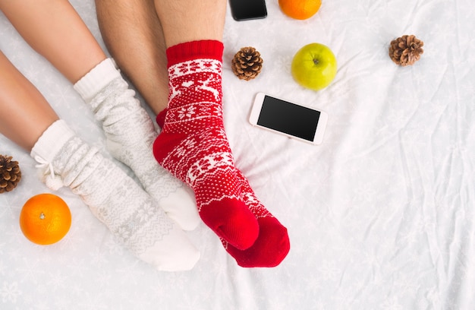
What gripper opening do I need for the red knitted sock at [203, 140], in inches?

4.6 in

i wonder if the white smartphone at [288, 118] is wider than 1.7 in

Yes

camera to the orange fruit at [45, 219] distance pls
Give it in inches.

40.6 in

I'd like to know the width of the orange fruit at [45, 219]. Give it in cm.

8.2 cm

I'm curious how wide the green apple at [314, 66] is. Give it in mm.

79 mm

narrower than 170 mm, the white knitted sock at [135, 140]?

Yes

